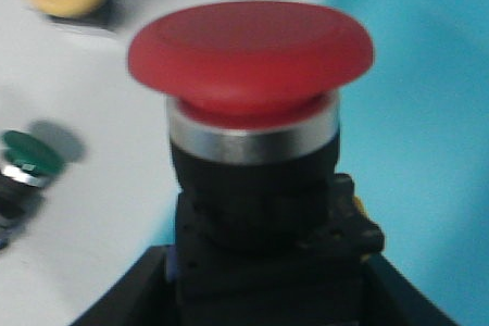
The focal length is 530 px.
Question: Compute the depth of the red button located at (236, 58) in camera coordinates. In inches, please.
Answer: ~3 inches

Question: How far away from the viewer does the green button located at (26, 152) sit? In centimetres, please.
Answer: ~28 centimetres

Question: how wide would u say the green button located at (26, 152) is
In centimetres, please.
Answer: ~2 centimetres

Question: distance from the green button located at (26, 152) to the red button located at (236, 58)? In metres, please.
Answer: ~0.24 metres

